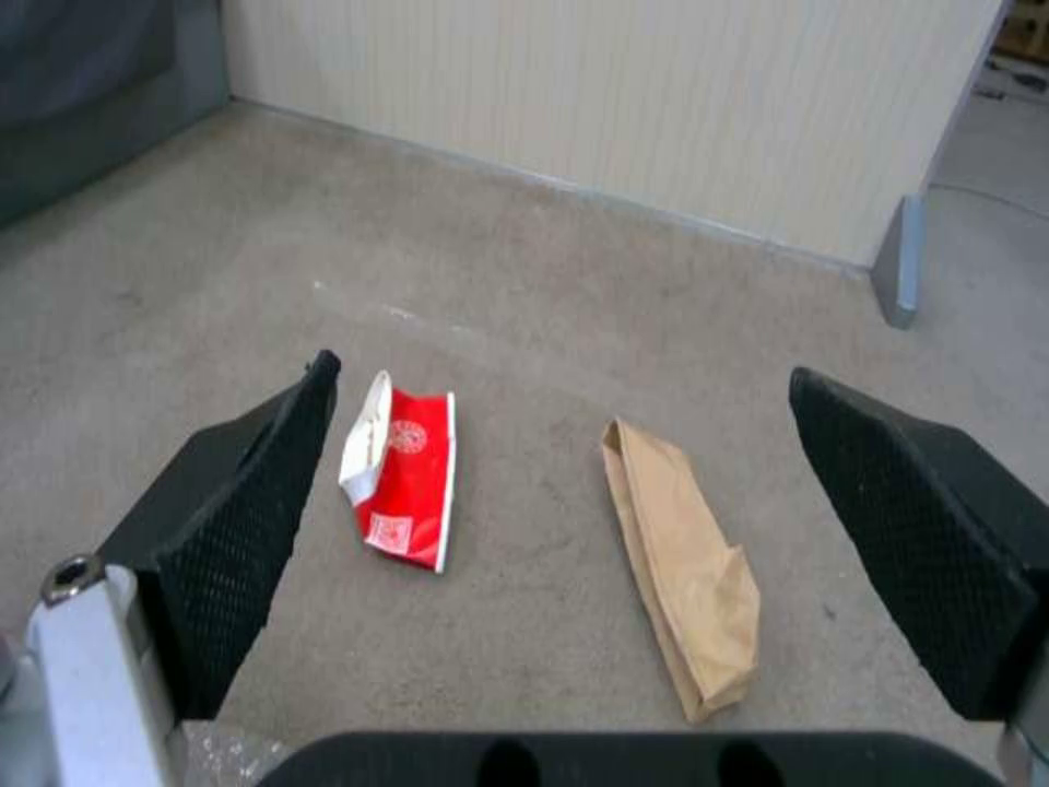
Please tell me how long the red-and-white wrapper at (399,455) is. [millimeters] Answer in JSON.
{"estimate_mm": 148}

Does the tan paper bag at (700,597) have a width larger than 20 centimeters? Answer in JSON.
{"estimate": false}

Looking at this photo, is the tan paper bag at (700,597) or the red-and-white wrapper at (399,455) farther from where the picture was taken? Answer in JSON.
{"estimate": "red-and-white wrapper"}

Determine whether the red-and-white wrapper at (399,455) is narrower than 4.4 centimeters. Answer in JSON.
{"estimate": false}

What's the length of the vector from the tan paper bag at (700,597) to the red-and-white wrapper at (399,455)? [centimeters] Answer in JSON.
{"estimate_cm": 28.1}

